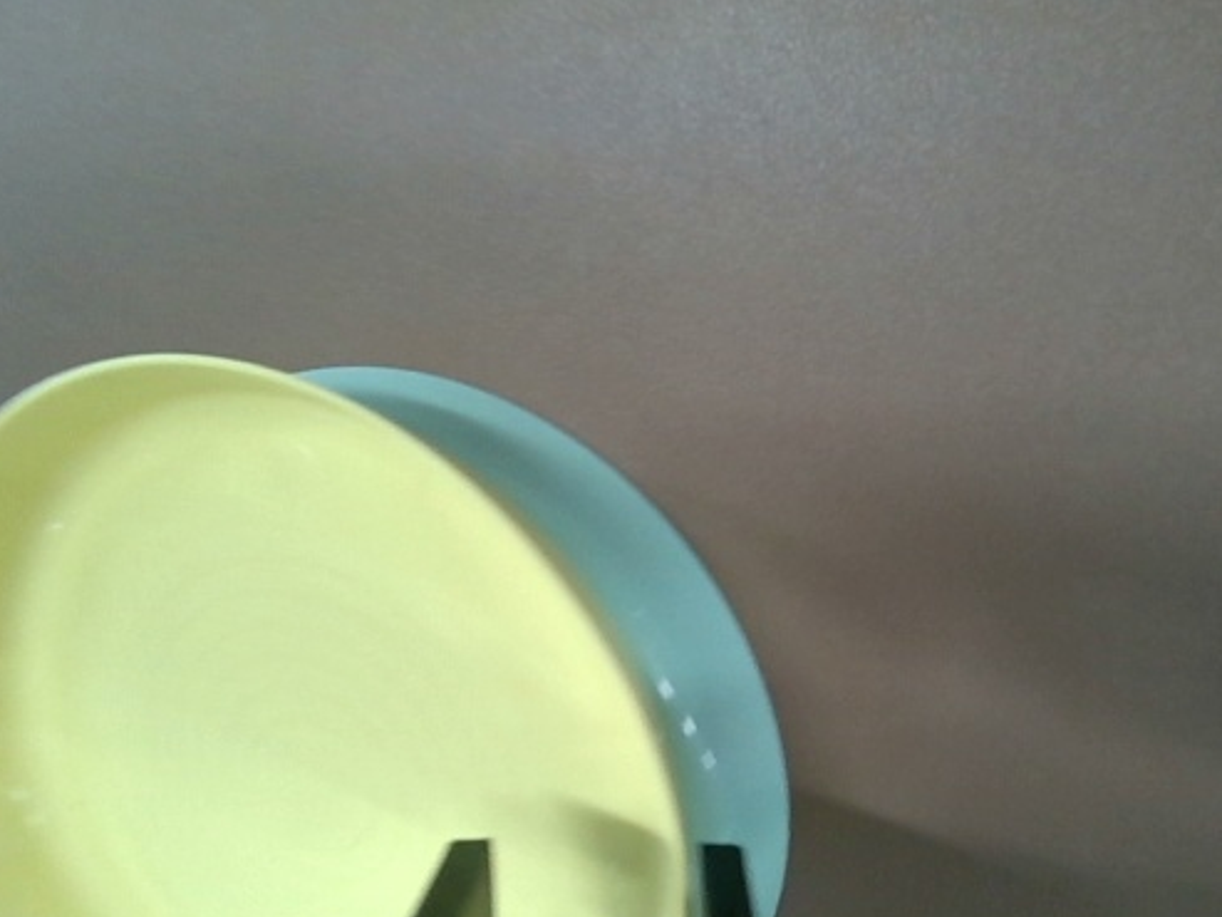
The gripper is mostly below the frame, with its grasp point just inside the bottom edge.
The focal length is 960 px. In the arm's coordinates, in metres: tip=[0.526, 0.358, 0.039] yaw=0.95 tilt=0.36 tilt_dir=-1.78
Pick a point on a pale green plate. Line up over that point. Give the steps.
Pale green plate: pixel (692, 653)
Going straight down, the gripper lands at: (638, 843)
Offset right in the image ≈ 0.008 m
Offset up in the image ≈ 0.035 m
Image right, in the arm's axes = (cos(yaw), sin(yaw)) = (cos(0.95), sin(0.95)) = (0.582, 0.813)
Image up, in the arm's axes = (-sin(yaw), cos(yaw)) = (-0.813, 0.582)
Move = offset right · image right + offset up · image up = 0.008 · (0.582, 0.813) + 0.035 · (-0.813, 0.582) = (-0.024, 0.027) m
Target = tip + move = (0.526, 0.358) + (-0.024, 0.027) = (0.502, 0.385) m
Distance to move = √((-0.024)² + 0.027²) = 0.036 m
Already lined up (within 0.02 m)? 0.036 ≥ 0.02, so no
